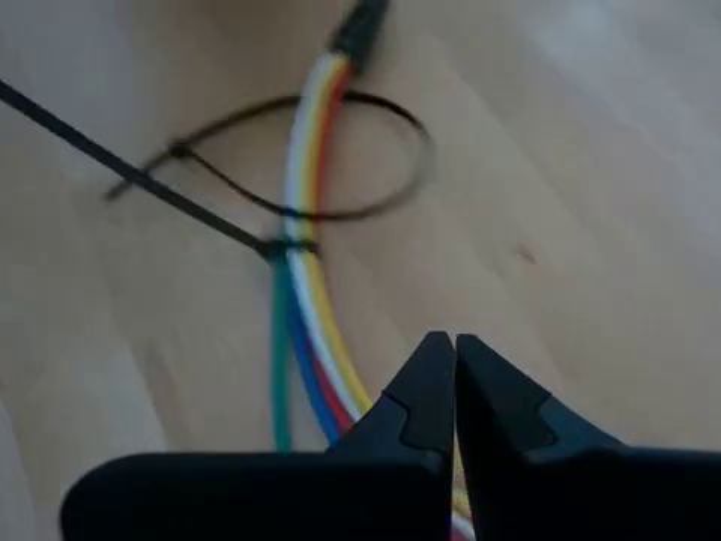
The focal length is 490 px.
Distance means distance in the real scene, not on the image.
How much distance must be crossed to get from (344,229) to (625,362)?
11.9 centimetres

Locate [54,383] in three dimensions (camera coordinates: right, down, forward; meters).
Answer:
(-0.108, 0.040, 0.180)

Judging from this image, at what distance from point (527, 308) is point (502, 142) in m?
0.08

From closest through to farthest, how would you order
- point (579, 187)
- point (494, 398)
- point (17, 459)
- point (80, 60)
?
1. point (494, 398)
2. point (17, 459)
3. point (579, 187)
4. point (80, 60)

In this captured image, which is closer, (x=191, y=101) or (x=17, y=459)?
(x=17, y=459)

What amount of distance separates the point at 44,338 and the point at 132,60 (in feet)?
0.44

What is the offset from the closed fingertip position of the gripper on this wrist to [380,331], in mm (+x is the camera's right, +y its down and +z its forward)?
(-11, 4, 74)

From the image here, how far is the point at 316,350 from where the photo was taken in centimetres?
17.7

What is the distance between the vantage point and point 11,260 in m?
0.20

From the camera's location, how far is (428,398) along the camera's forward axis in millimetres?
72

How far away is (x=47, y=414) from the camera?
6.93 inches

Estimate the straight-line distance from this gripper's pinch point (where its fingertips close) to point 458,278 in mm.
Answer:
84

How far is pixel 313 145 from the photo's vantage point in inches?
8.23

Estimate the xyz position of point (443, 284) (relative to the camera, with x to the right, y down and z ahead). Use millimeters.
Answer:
(33, 6, 188)

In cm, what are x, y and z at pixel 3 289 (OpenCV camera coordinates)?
(-13.6, 0.7, 19.5)

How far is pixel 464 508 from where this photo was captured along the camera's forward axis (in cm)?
15.4

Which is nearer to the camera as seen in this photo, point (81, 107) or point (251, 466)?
point (251, 466)

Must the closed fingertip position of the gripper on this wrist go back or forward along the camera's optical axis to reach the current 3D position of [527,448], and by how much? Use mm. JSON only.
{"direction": "back", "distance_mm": 50}

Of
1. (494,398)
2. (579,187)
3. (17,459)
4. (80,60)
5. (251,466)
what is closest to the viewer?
(251,466)

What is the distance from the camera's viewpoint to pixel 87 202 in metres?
0.21

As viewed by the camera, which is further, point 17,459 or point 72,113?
point 72,113

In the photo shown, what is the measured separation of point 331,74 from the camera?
0.726 feet

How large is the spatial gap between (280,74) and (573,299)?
0.542 ft

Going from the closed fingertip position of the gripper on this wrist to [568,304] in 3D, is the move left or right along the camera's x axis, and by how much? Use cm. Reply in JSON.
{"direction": "right", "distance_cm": 6.1}

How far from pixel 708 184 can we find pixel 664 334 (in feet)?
0.25

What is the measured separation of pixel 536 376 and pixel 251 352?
0.341 feet

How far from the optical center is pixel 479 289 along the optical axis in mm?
186
